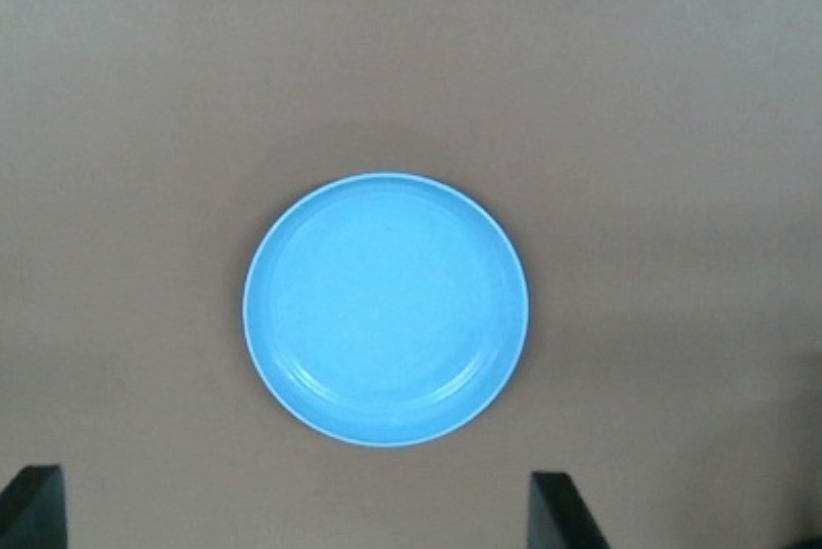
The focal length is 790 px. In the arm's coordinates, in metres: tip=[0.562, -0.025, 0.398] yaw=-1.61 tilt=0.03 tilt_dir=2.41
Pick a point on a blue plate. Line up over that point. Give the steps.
Blue plate: pixel (384, 303)
Spot straight below the gripper: (347, 208)
Gap right in the picture ≈ 0.026 m
Gap up in the picture ≈ -0.069 m
Picture right, in the arm's axes = (cos(yaw), sin(yaw)) = (cos(-1.61), sin(-1.61)) = (-0.039, -0.999)
Picture up, in the arm's axes = (-sin(yaw), cos(yaw)) = (0.999, -0.039)
Move = gap right × picture right + gap up × picture up = 0.026 × (-0.039, -0.999) + (-0.069) × (0.999, -0.039) = (-0.070, -0.023) m
Target = tip + move = (0.562, -0.025) + (-0.070, -0.023) = (0.492, -0.048) m
Distance to move = √((-0.070)² + (-0.023)²) = 0.074 m
Lined up before the move (within 0.02 m)? 0.074 ≥ 0.02, so no
